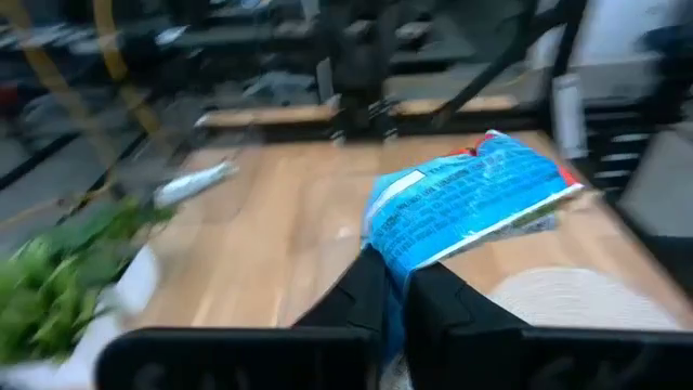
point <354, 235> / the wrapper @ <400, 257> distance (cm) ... 42
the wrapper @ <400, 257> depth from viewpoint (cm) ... 9
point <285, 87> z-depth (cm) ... 99
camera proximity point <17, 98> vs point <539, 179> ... point <539, 179>
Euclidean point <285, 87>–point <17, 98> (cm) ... 375
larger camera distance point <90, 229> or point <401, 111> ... point <401, 111>
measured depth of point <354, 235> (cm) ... 51
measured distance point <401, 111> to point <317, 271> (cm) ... 47
